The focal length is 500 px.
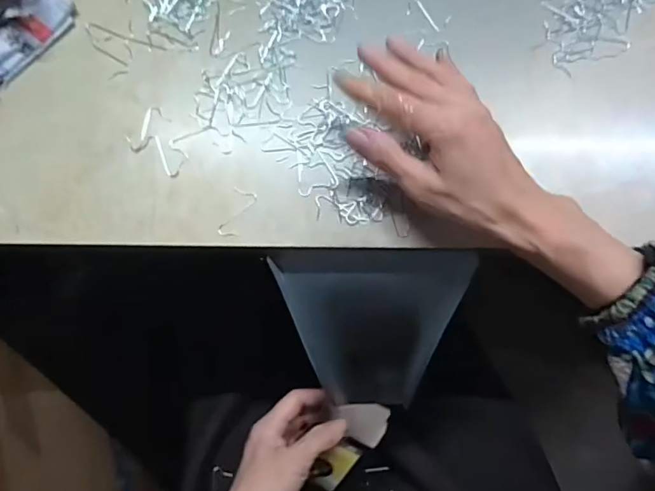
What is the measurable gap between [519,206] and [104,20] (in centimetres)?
33.1

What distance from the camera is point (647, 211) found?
347mm

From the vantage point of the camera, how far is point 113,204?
34.9 cm

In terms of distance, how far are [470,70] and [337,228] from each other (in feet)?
0.512

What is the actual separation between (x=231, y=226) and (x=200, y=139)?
0.069m

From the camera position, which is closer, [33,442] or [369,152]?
[369,152]

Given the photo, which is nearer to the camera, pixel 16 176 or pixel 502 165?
pixel 502 165

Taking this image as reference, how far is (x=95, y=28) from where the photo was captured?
0.378 meters

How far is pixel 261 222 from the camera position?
0.346 m

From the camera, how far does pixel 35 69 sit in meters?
0.372

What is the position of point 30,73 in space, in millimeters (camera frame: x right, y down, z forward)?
(-220, -127, 371)

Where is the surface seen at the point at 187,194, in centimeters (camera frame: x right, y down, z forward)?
(-9.8, -3.5, 35.0)

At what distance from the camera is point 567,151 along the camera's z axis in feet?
1.181

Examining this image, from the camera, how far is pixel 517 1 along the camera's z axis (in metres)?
0.387

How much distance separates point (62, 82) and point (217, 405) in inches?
13.15

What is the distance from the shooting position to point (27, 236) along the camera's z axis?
1.130 ft

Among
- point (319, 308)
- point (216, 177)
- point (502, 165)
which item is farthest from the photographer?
point (319, 308)

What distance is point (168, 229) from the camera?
34.2cm

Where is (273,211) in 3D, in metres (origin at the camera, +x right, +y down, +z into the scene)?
(-0.038, -0.024, 0.349)

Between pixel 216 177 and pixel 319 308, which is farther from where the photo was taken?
pixel 319 308

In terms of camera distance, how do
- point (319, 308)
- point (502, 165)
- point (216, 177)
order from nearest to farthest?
point (502, 165) → point (216, 177) → point (319, 308)

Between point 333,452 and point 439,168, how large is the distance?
0.893 ft

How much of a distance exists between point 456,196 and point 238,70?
0.624ft
